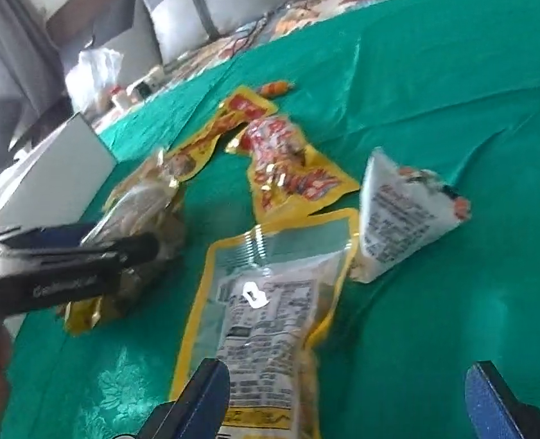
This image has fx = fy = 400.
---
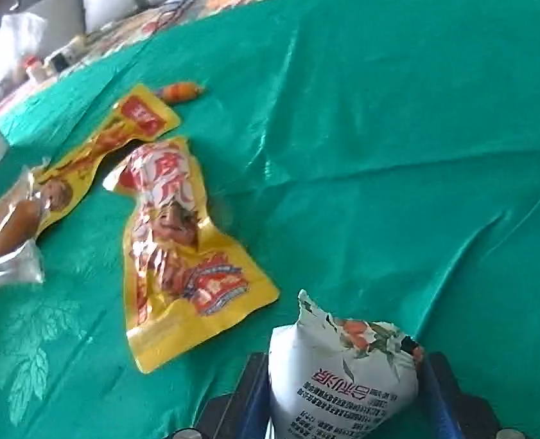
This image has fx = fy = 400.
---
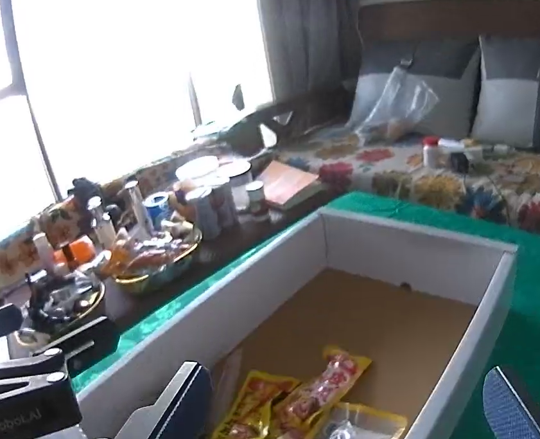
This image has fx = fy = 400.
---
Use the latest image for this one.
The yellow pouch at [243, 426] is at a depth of 37.6 cm.
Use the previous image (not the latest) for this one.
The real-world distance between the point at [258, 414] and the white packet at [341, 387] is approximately 2.2 cm.
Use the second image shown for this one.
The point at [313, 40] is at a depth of 32.0 cm.
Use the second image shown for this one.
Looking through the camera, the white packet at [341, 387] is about 9.3 cm away.
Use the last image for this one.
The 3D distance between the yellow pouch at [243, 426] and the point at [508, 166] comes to 109.8 cm.
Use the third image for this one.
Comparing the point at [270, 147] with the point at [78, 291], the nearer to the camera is the point at [78, 291].
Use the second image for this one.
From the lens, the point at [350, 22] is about 33.0 cm away.
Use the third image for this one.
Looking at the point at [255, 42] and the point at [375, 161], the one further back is the point at [255, 42].
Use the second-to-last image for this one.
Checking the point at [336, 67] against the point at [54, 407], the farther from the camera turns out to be the point at [336, 67].
